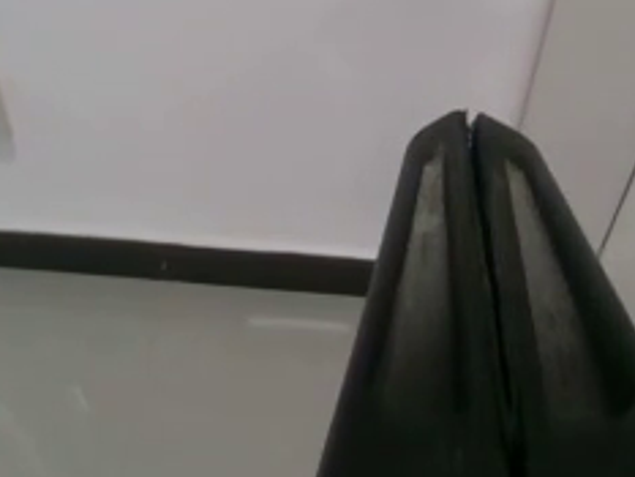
distance from camera to the surface at [115, 143] = 80.6 centimetres
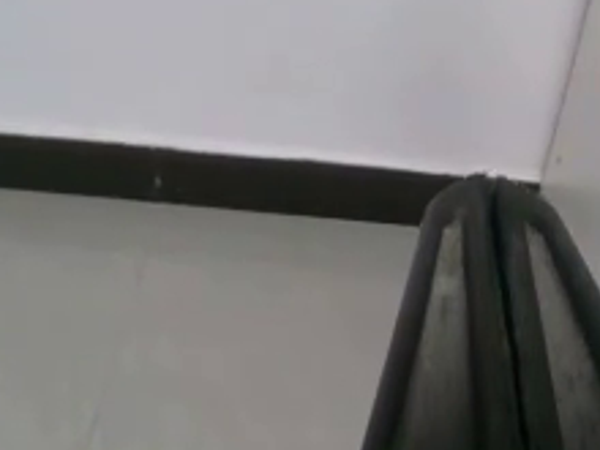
distance from camera to the surface at [173, 233] = 76.8 centimetres
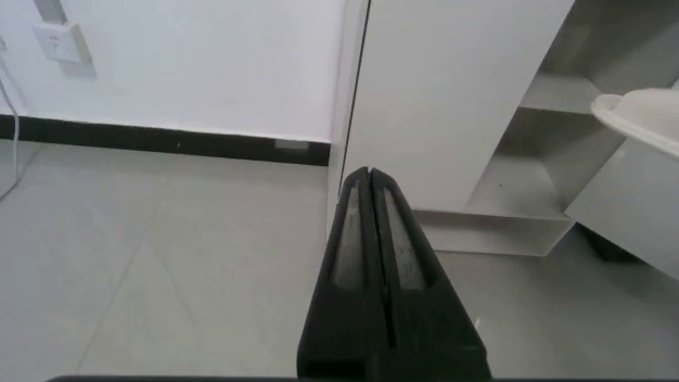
distance from camera to the surface at [173, 86] = 67.1 centimetres
